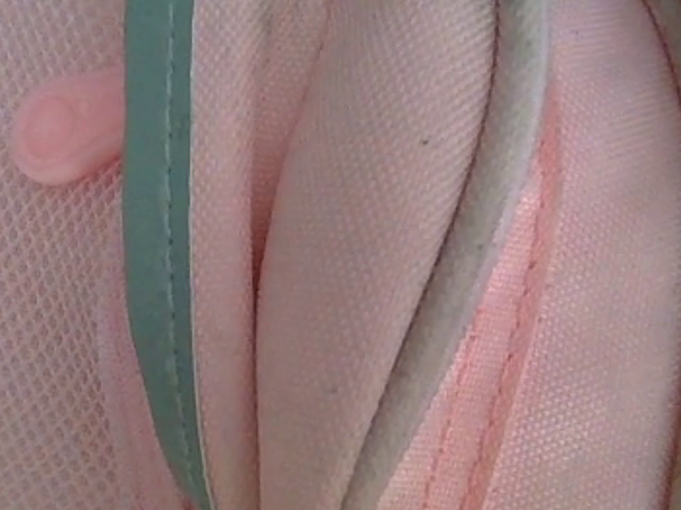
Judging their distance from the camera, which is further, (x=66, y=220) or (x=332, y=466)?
(x=66, y=220)

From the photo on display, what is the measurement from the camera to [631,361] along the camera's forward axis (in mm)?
117

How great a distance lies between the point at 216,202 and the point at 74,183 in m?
0.033

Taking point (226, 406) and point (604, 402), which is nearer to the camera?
point (226, 406)

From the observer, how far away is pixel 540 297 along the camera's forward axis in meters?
0.110

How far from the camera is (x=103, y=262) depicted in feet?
0.345

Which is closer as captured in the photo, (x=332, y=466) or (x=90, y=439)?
(x=332, y=466)

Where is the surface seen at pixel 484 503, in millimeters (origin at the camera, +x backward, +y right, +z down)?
(-106, 20, 35)

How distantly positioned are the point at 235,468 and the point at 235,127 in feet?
0.127

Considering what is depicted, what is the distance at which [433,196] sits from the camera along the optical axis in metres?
0.081

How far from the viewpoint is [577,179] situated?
0.114 metres

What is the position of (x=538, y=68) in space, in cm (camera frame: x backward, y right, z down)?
(-8.7, 2.1, -2.0)

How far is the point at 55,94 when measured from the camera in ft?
0.352

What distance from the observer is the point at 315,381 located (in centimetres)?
8.0

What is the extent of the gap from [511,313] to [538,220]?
1.4 centimetres

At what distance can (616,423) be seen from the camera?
0.378ft

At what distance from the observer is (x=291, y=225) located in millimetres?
84

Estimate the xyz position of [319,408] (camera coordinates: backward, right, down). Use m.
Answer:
(-0.079, -0.002, 0.016)

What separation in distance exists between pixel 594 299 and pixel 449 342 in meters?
0.041

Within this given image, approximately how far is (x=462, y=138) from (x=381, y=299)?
0.063 ft
